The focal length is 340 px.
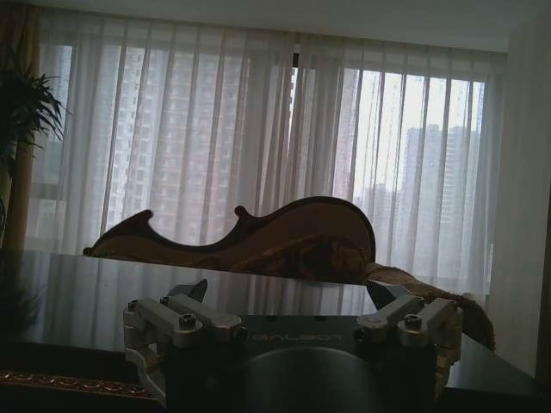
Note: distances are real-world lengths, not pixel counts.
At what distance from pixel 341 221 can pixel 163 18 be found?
193.8 centimetres

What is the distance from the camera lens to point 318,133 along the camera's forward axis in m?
2.601

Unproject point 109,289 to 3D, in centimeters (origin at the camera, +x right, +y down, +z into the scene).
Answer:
(-23.0, 11.6, 47.7)

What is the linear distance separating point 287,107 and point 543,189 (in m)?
1.688

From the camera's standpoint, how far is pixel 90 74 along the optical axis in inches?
101.54

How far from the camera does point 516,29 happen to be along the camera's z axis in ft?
6.754

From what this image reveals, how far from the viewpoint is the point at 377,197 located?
8.453 ft

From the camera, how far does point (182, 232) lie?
8.339 feet

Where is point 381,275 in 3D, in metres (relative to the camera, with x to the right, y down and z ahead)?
(0.499, 0.304, 1.514)

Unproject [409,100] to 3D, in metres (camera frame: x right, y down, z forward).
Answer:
(1.075, -0.842, 2.602)

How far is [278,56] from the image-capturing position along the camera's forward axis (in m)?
2.601

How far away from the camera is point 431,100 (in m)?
2.602

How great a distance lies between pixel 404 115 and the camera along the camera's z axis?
2.596 m

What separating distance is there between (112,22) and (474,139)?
295.3 centimetres

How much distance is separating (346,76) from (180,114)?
4.330 ft

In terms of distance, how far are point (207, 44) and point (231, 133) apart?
2.377 feet

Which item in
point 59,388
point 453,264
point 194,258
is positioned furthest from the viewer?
point 453,264

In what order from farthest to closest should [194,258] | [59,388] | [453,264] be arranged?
[453,264] > [194,258] > [59,388]

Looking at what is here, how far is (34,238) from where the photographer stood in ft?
8.327

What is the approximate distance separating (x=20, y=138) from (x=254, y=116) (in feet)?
4.940

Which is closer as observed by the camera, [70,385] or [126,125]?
[70,385]

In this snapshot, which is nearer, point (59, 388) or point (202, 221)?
point (59, 388)
